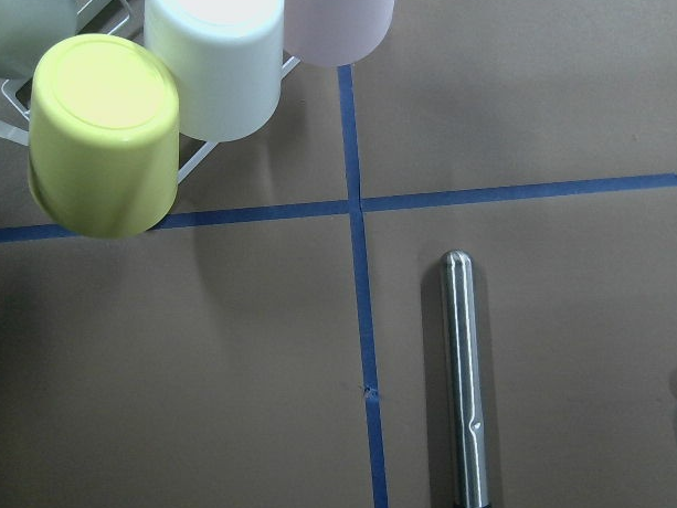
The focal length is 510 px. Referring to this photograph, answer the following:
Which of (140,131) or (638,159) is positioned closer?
(140,131)

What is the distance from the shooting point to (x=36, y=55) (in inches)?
11.43

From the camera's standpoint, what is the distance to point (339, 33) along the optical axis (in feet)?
0.864

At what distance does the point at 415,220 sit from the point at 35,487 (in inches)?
12.95

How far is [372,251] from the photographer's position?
366 mm

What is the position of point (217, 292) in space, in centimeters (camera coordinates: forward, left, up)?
(36.4, 8.6, -2.7)

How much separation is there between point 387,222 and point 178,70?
0.182 metres

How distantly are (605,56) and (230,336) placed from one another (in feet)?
1.104

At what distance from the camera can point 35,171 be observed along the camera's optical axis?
0.245 m

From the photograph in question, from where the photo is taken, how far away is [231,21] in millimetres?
214

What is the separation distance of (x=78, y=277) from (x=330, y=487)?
0.761 feet

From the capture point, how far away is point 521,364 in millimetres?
366

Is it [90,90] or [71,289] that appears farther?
[71,289]

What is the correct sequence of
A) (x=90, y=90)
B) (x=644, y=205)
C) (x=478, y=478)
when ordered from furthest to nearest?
(x=644, y=205)
(x=478, y=478)
(x=90, y=90)

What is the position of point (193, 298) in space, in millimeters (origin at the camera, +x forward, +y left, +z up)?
(364, 102, -32)

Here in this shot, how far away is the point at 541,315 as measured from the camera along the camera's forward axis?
36.7 centimetres

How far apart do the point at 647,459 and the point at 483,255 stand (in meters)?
0.189

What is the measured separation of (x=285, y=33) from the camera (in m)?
0.268

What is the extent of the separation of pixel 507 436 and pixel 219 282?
9.18 inches

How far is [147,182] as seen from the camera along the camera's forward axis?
0.805ft

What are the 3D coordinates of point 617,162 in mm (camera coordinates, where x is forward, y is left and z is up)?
(370, -201, 66)

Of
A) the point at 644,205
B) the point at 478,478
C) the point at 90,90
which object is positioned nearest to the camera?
the point at 90,90

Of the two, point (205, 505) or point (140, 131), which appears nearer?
point (140, 131)
